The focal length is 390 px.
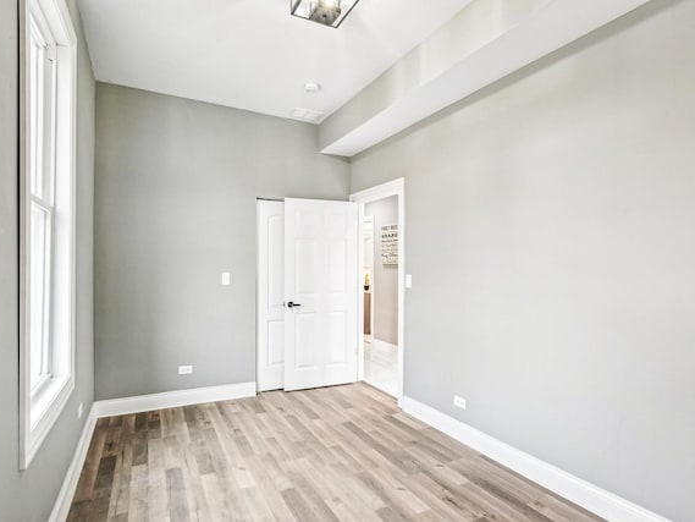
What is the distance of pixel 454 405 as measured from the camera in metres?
3.11

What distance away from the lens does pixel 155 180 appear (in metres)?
3.59

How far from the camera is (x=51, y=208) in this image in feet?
6.60

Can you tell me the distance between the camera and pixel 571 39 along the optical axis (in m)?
2.27

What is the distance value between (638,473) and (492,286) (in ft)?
4.17

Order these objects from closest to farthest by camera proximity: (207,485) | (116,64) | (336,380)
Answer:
(207,485) → (116,64) → (336,380)

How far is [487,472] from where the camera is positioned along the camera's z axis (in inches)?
101

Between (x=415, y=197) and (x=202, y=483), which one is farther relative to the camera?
(x=415, y=197)

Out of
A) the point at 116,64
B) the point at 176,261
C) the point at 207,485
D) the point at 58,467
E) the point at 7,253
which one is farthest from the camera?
the point at 176,261

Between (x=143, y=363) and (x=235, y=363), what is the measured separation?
85 cm

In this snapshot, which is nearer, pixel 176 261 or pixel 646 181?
pixel 646 181

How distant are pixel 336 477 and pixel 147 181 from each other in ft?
9.82

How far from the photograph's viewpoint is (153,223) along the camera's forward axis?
3578 mm

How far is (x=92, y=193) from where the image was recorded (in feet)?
10.4

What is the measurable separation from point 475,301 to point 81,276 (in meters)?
2.80

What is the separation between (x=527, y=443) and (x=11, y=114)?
310 centimetres

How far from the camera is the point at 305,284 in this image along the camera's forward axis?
4.19m

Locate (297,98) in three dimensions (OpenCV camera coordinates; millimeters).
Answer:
(-488, -1568, 3719)

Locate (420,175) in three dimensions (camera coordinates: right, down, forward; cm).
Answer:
(65, -77, 351)

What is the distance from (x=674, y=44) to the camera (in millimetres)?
1905

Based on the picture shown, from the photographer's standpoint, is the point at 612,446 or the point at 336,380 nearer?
the point at 612,446

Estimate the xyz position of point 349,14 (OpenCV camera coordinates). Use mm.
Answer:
(12, -1589, 2494)

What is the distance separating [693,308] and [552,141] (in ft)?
3.83
